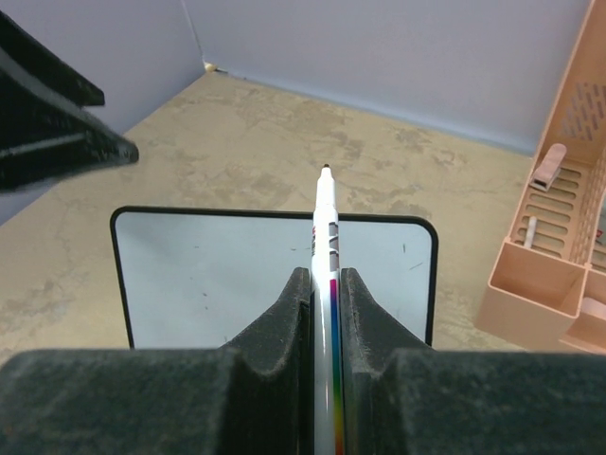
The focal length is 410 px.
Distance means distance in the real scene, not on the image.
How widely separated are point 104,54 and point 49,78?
1.750 feet

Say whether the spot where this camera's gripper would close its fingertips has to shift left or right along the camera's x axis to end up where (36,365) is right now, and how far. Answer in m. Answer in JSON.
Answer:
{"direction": "left", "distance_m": 0.032}

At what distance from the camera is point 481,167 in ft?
2.028

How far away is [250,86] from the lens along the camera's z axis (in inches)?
34.11

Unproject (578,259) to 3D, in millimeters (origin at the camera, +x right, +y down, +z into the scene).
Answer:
(309, 36, 437)

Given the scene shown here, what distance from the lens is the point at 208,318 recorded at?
1.290ft

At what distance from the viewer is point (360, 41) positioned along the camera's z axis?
0.686m

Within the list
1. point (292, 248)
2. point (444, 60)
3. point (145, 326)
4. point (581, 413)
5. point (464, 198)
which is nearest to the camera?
point (581, 413)

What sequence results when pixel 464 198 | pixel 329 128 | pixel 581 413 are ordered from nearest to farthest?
pixel 581 413
pixel 464 198
pixel 329 128

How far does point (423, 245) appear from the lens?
1.052 feet

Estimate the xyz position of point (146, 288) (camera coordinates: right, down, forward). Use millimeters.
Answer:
(-149, 59, 403)

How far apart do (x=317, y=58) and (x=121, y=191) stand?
418mm

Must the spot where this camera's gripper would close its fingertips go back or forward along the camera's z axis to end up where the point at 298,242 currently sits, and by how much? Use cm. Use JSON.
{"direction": "forward", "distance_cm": 19.9}

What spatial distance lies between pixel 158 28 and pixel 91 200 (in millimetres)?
380

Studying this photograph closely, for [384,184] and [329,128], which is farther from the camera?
[329,128]

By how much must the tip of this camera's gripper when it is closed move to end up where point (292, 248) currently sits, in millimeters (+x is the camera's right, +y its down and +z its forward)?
(-18, 0, 201)

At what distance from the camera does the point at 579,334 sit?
0.395m

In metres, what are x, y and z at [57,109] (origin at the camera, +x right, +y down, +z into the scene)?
(-0.130, -0.063, 0.228)

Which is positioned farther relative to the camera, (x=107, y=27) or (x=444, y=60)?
(x=107, y=27)

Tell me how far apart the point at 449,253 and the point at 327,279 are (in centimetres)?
43.9

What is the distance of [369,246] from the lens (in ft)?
1.089

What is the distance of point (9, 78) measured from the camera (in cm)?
20.5

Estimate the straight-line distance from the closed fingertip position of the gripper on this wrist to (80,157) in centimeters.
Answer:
18.0

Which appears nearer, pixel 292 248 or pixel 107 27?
pixel 292 248

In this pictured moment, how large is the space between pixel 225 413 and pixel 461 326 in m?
0.477

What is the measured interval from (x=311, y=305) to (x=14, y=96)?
0.200m

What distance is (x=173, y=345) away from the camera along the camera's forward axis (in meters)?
0.412
